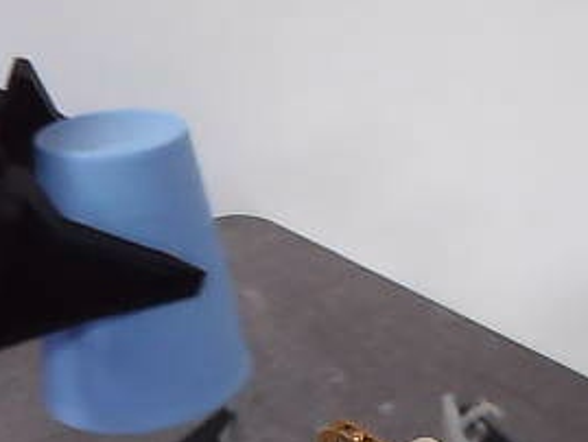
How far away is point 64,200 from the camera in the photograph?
34.6 centimetres

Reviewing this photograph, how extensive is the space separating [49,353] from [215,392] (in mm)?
63

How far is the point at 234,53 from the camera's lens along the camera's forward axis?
3.912 ft

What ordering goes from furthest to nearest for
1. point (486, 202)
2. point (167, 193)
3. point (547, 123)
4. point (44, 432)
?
point (486, 202), point (547, 123), point (44, 432), point (167, 193)

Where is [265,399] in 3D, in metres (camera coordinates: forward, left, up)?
(0.900, 0.026, -0.163)

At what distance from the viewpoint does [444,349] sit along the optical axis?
0.99m

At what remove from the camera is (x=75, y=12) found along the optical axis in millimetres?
1387

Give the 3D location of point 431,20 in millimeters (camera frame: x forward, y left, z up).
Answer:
(980, -137, 200)

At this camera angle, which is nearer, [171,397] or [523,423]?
[171,397]

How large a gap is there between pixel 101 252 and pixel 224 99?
0.91 m

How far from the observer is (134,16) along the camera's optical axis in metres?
1.30

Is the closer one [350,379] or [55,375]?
[55,375]

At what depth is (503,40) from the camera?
92.5cm

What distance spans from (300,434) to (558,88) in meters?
0.39

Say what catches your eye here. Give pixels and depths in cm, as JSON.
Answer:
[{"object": "cup", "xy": [151, 364], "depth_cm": 36.3}]

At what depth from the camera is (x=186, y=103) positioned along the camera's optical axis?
1.28 m

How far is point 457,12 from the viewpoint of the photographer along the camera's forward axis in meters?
0.95

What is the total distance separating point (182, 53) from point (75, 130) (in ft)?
2.99
